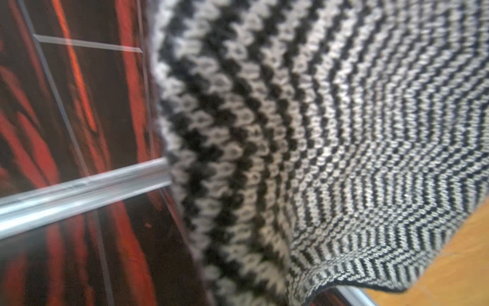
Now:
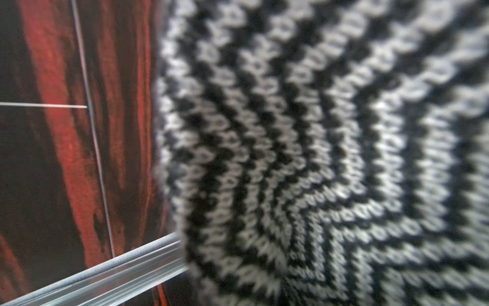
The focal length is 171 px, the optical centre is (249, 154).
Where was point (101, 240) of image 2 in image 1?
[146, 148]
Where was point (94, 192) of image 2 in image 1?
[143, 113]
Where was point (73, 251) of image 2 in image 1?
[132, 151]
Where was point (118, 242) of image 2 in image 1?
[155, 152]
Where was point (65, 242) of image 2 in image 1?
[129, 144]
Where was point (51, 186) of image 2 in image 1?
[123, 105]
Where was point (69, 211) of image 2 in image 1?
[131, 123]
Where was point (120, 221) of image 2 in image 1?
[156, 136]
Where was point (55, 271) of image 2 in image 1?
[123, 162]
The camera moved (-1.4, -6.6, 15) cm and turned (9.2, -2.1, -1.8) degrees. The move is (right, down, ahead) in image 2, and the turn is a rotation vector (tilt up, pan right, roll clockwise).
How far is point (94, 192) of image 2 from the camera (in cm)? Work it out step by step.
In image 1: (143, 113)
Lens distortion: small
Corrected for the turn = (143, 113) rotated by (-9.2, 2.1, 1.8) degrees = (155, 139)
Shift in x = 155 - 94 = 61 px
Pixels from centre = 155 - 249 = -94 px
Depth = (focal length × move right - pixels from centre × move ahead) / shift = (171 × (-1.4) - (-94) × 15) / 61 = (-239.4 - (-1410)) / 61 = 1170.6 / 61 = 19.2 cm
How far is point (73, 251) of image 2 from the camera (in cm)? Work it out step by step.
In image 1: (132, 151)
Lens distortion: small, but non-square pixels can throw off triangulation
Estimated depth ≈ 20.8 cm
